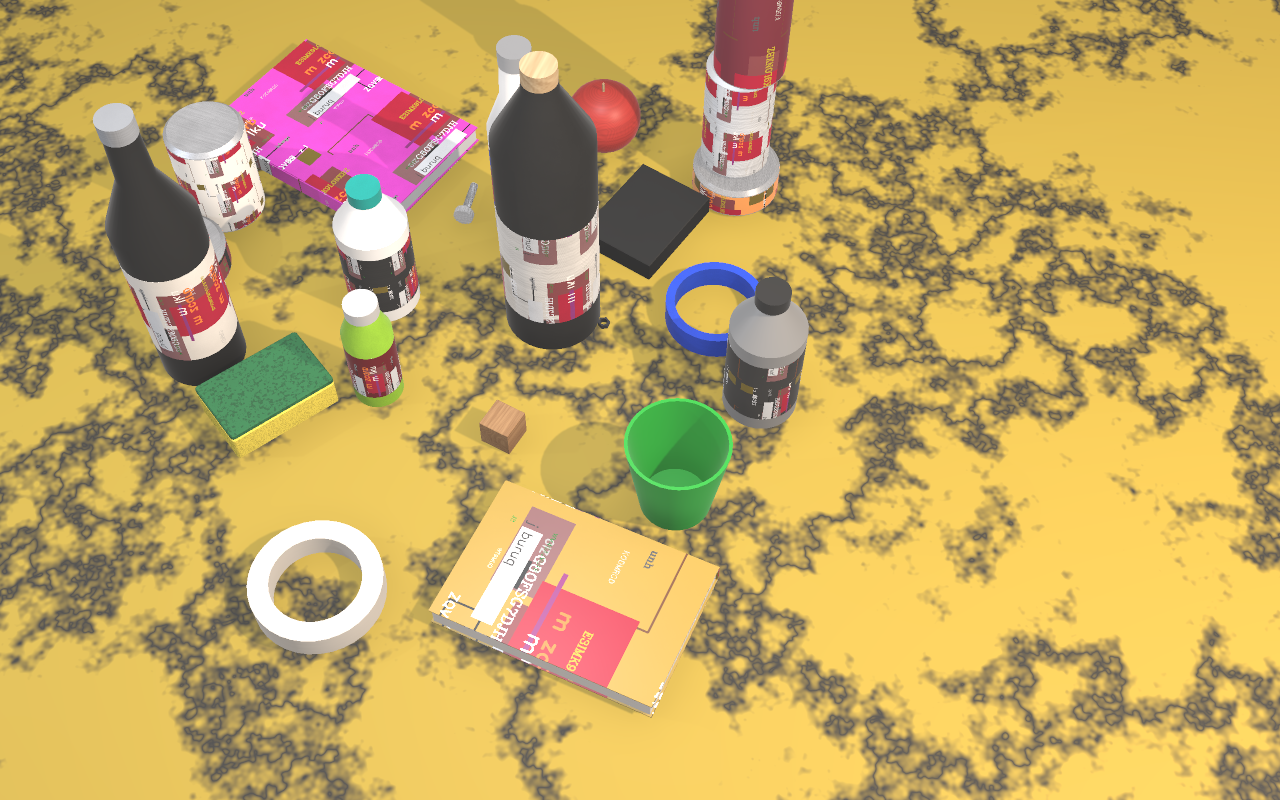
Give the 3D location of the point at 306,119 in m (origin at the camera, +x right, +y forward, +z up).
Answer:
(-0.337, 1.525, 0.283)

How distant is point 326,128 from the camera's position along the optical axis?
4.981ft

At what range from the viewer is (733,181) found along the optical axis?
4.798ft

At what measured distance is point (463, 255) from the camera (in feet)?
4.76

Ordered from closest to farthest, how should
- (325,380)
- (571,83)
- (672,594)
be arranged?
(672,594) → (325,380) → (571,83)

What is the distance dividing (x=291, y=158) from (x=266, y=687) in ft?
1.82

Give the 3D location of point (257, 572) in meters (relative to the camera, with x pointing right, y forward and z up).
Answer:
(-0.312, 1.232, -0.141)

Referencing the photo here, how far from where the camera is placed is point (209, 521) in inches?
50.62

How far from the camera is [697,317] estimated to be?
1.41 metres

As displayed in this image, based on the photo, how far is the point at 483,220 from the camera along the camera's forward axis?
1.48 metres

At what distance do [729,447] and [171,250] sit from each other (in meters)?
0.48

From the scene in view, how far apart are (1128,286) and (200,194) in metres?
0.88

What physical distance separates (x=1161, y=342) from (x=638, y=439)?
51.4cm

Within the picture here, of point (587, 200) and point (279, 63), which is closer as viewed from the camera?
point (587, 200)

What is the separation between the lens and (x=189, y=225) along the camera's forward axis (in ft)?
4.00

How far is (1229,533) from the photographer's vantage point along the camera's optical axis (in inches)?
50.78

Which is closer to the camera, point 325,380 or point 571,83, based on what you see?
point 325,380
